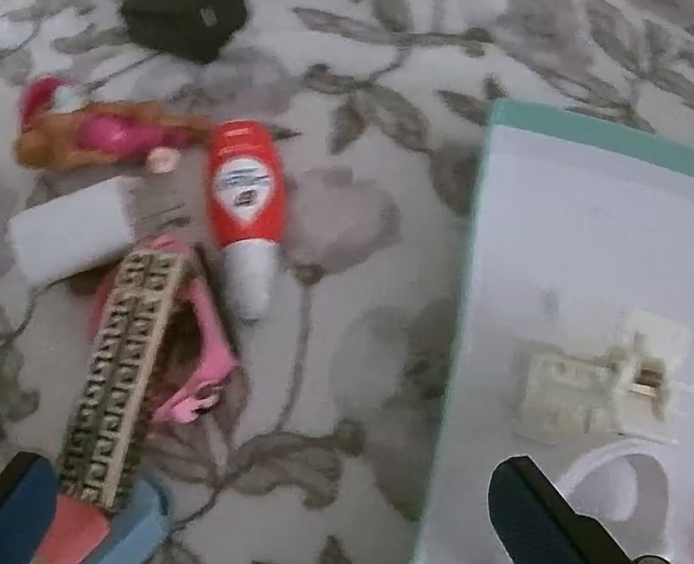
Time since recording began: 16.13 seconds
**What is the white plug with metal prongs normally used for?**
It is normally plugged into a wall outlet to supply power to a device.

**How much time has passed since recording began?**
16.13 seconds have passed since recording began.

**Is the black box located at (187, 17) more distant from the camera than 300 millimetres? (Y/N)**
N

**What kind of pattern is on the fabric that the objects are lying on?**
The fabric has a pattern of flowers and leaves.

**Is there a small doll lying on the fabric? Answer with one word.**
Yes

